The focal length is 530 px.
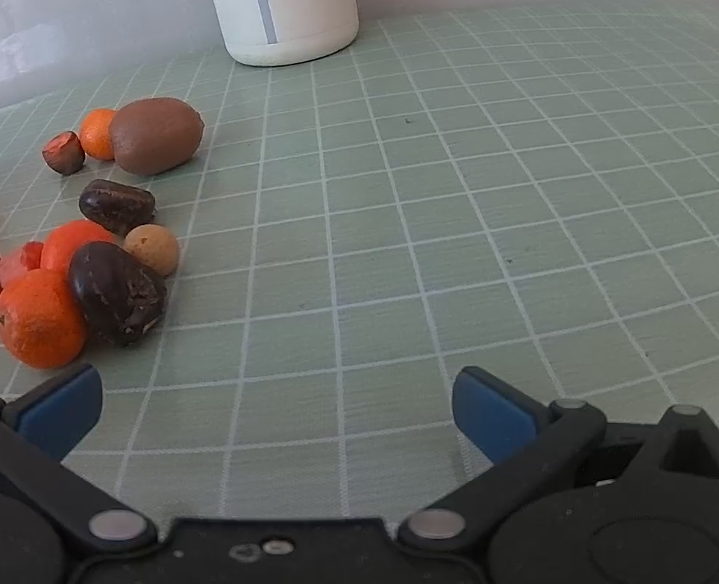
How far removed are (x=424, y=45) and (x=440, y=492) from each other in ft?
1.29

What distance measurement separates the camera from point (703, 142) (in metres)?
0.28

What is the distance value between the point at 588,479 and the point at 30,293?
0.670 feet

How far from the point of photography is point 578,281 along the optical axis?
21.5 cm

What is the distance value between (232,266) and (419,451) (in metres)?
0.13

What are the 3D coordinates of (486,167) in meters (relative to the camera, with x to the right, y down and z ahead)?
(0.071, -0.067, 0.288)

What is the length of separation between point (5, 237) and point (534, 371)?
321 millimetres

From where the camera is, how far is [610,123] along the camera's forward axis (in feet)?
1.01

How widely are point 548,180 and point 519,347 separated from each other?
0.12 metres

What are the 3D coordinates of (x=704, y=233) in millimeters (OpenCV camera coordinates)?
(169, -24, 223)

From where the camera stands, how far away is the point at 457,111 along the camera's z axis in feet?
1.12

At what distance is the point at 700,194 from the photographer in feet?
0.80

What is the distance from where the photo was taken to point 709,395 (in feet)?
0.53

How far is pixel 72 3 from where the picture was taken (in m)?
0.48

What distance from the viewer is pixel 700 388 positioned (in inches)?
6.43

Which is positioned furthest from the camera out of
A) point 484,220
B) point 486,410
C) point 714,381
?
point 484,220

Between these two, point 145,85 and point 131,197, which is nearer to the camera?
point 131,197

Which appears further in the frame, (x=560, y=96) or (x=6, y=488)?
(x=560, y=96)

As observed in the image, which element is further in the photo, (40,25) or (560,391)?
(40,25)

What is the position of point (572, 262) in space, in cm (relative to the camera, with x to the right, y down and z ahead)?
(9.4, -1.1, 22.5)

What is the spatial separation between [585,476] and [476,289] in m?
0.14

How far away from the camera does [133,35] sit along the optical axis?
0.52 m

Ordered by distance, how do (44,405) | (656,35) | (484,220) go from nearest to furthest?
1. (44,405)
2. (484,220)
3. (656,35)
